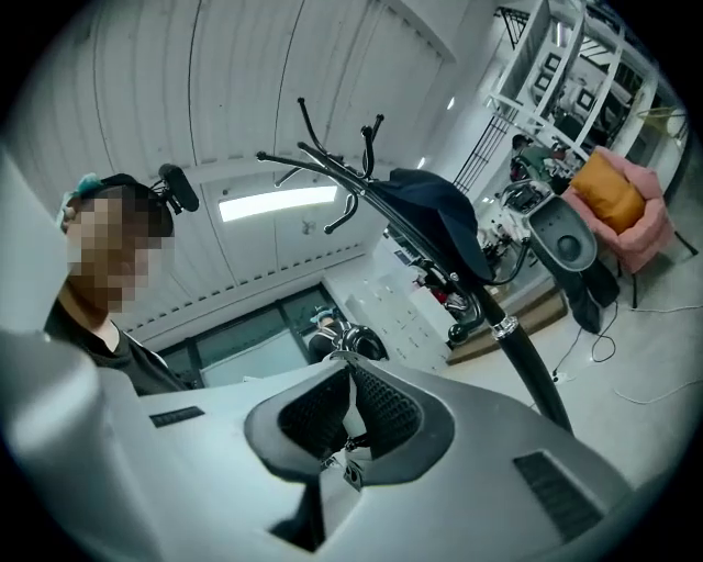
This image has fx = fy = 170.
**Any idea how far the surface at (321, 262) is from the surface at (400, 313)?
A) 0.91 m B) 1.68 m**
B)

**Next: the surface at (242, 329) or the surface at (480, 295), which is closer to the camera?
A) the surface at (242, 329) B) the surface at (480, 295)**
B)

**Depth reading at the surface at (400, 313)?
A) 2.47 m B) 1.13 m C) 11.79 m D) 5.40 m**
A)

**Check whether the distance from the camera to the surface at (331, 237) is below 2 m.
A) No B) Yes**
A)

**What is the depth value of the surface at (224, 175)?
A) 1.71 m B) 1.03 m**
B)

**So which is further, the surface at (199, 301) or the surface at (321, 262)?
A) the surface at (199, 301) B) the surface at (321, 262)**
B)

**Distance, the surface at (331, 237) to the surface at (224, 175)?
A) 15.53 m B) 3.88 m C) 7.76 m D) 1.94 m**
D)

